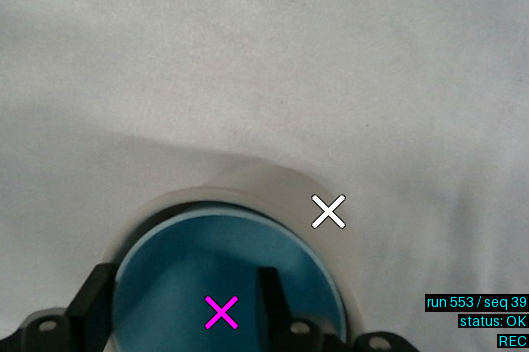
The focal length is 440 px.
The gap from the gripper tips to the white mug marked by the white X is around 90 mm.
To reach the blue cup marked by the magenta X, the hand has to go right.
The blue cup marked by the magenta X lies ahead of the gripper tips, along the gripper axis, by 7 mm.
